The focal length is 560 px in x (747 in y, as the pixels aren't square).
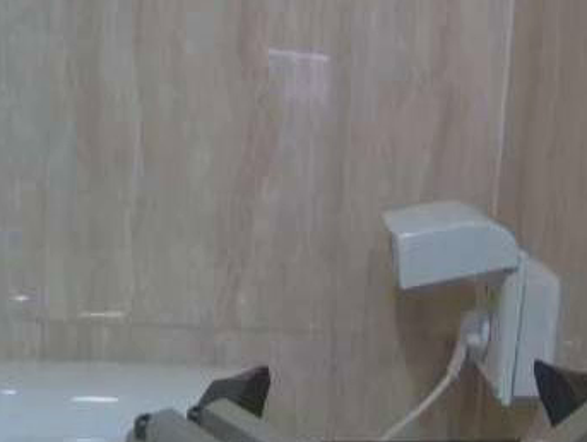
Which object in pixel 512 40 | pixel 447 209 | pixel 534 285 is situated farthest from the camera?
pixel 512 40

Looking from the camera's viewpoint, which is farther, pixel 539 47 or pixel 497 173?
pixel 497 173

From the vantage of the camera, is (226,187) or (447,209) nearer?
(447,209)

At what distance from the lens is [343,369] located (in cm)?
58.6

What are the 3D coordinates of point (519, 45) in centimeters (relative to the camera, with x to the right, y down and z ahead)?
(23.8, -14.0, 55.0)

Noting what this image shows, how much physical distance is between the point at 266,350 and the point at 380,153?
19.5 centimetres

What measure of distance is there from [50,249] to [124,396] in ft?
0.599

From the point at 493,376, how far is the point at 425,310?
0.413ft

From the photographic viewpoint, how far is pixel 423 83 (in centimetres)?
56.9

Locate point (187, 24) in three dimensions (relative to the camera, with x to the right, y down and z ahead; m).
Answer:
(-0.101, -0.144, 0.559)

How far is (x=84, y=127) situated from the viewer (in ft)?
1.856

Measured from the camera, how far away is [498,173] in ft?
1.890

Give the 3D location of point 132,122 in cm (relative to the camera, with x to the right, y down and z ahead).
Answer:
(-15.3, -7.2, 56.6)

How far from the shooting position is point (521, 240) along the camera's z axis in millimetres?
521

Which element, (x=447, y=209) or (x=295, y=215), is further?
(x=295, y=215)

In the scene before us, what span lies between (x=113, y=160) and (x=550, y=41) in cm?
42.9

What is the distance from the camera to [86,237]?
575 millimetres

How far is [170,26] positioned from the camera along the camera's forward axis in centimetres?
55.9

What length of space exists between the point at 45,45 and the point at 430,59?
0.376m

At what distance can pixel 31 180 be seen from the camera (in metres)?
0.570

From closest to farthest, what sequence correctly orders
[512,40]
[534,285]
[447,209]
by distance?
1. [534,285]
2. [447,209]
3. [512,40]

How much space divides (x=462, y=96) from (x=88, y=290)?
16.10 inches

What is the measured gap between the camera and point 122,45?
1.837 ft
